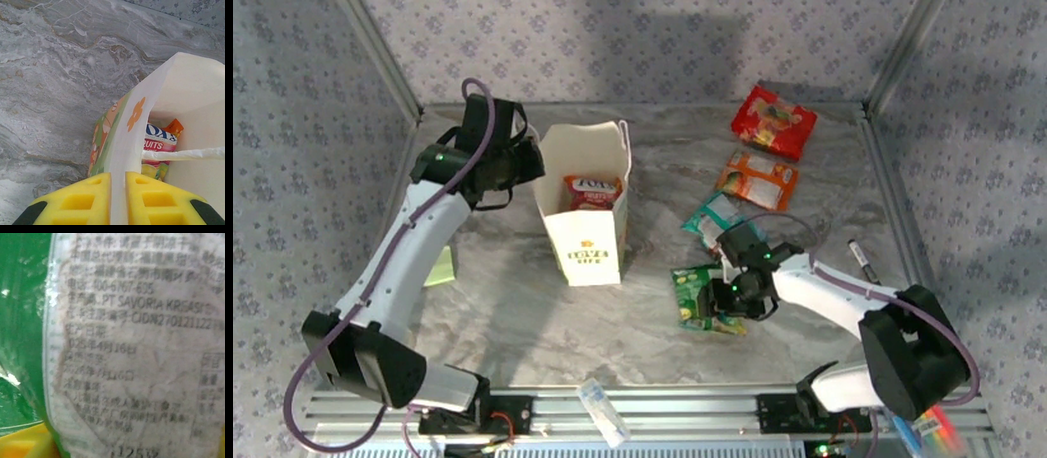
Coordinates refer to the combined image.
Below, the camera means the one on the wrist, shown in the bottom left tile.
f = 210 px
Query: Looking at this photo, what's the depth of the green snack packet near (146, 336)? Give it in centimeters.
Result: Approximately 5.5 cm.
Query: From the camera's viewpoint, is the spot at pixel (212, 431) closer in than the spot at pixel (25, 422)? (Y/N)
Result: Y
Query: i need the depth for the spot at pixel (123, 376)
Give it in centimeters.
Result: 5.7 cm from the camera.
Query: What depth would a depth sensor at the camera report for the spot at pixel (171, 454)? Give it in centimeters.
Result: I'd estimate 5.9 cm.
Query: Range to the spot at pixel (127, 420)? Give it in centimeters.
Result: Maybe 5.8 cm.
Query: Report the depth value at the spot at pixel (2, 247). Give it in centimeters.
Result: The depth is 6.6 cm.
